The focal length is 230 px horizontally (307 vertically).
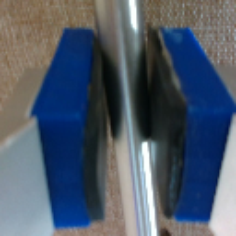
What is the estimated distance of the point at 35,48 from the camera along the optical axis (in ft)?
0.78

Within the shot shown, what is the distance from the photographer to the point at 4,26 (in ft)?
0.77

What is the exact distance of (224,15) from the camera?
0.21 metres

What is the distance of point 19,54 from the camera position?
241 mm

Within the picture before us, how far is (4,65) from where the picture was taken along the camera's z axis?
0.24 m

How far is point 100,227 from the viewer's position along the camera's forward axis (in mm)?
288
